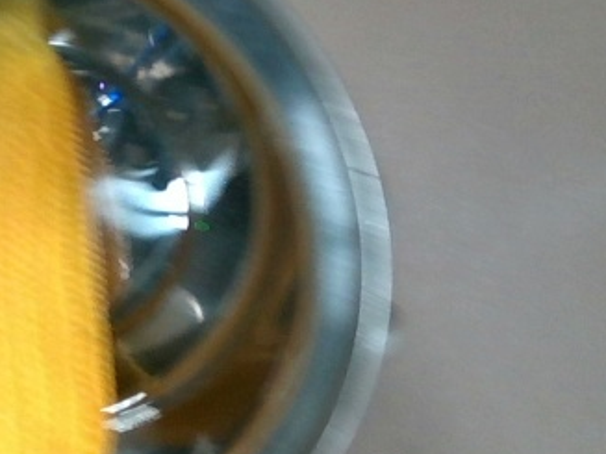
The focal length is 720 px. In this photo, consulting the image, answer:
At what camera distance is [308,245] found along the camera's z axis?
0.224 meters

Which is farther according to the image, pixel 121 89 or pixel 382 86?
pixel 382 86

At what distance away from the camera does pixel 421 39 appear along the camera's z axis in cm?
33.0

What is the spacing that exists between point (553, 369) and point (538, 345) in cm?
1.7

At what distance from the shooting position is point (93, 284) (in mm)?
237

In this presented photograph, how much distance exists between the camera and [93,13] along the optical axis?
0.276 meters

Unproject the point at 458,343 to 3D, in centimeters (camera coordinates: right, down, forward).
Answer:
(7.8, 5.9, 37.8)

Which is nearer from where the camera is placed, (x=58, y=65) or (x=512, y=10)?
(x=58, y=65)

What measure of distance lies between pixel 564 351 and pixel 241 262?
17.5 cm

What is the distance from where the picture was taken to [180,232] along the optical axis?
1.099 feet

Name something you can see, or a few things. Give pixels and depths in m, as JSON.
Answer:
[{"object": "yellow corn", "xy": [28, 306], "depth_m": 0.224}]

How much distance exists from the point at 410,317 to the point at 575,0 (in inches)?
6.51

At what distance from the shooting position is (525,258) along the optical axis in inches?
14.55

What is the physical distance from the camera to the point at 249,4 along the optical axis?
0.203m

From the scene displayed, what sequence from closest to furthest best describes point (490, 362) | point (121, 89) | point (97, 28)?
1. point (97, 28)
2. point (121, 89)
3. point (490, 362)

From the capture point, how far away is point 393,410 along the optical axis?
38.4cm

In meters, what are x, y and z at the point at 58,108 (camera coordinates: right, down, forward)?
(-0.082, -0.040, 0.231)

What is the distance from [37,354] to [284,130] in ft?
0.354
